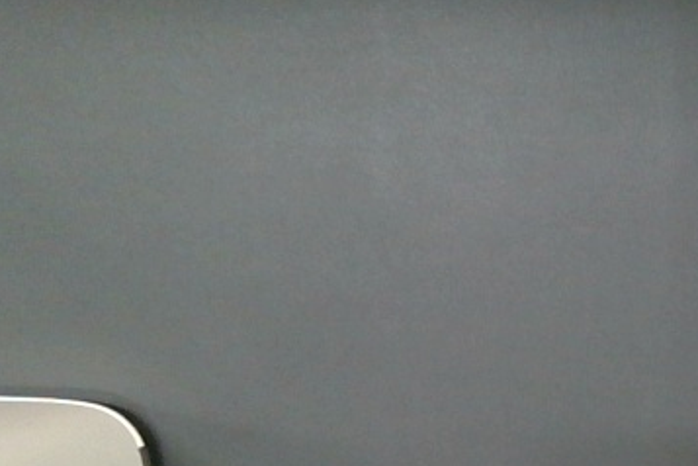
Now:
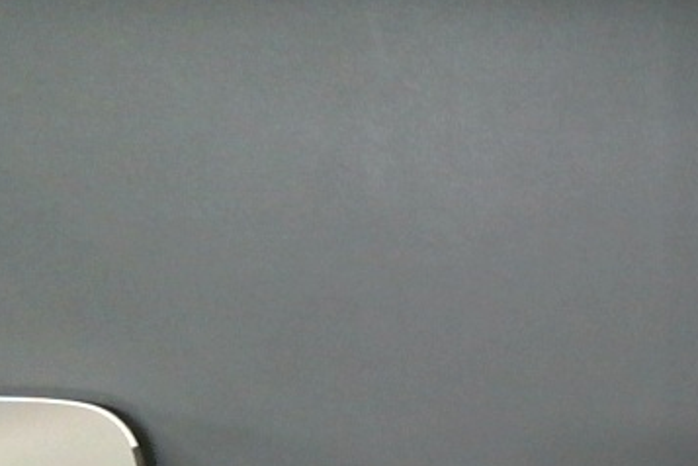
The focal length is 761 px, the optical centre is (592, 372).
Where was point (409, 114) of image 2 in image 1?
[415, 115]
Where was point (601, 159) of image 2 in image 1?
[606, 160]
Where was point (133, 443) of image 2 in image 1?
[140, 443]
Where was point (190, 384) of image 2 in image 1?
[196, 385]
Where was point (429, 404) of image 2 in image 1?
[434, 405]
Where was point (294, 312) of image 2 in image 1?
[300, 313]
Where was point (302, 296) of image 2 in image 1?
[307, 297]
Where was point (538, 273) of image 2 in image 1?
[544, 274]
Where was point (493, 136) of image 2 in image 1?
[499, 137]
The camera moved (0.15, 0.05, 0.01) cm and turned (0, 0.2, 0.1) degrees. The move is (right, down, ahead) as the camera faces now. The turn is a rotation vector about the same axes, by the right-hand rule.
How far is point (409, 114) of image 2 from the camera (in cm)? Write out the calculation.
In image 1: (415, 115)
Lens distortion: small
With the camera's turn undone = (415, 115) rotated by (0, -0.2, -0.1) degrees = (412, 115)
Shift in x = 412 - 409 = 3 px, too small to triangulate
Estimated depth ≈ 54.4 cm
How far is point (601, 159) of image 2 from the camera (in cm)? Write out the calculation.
In image 1: (606, 160)
Lens distortion: small
With the camera's turn undone = (606, 160) rotated by (0, -0.2, -0.1) degrees = (603, 160)
Shift in x = 603 - 601 = 2 px, too small to triangulate
Estimated depth ≈ 54.8 cm
